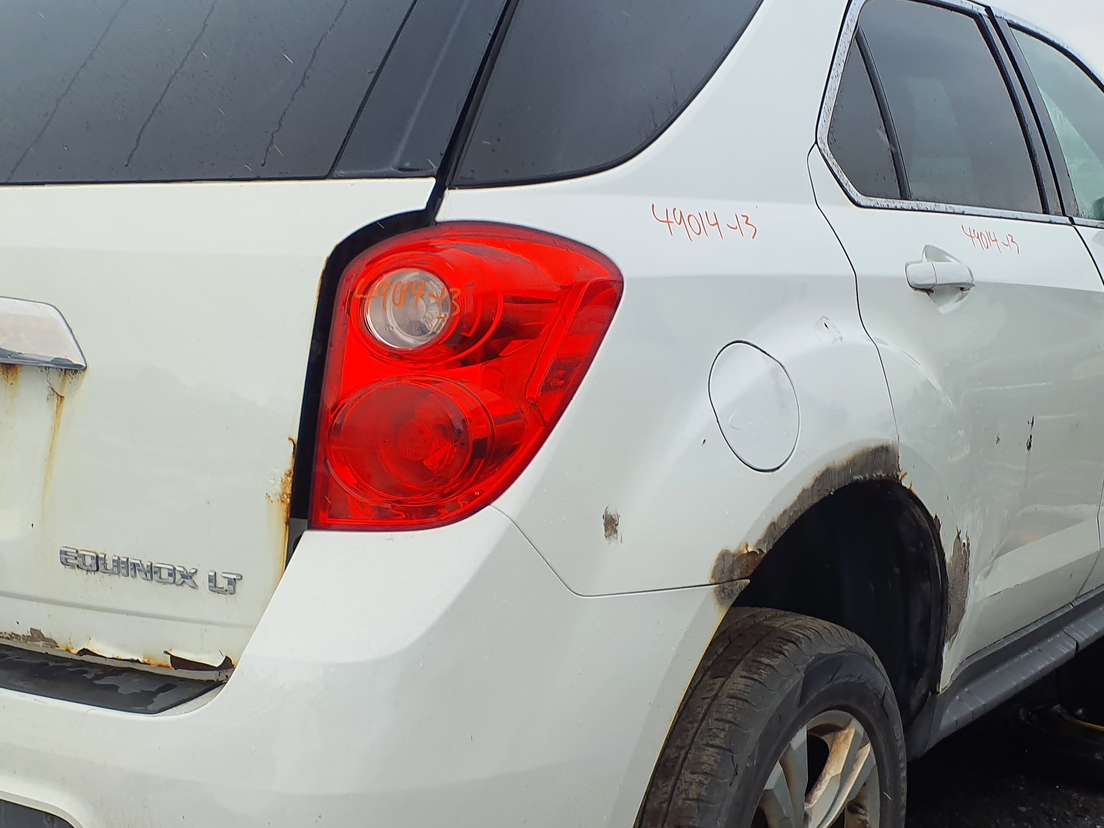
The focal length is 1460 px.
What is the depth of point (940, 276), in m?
2.150
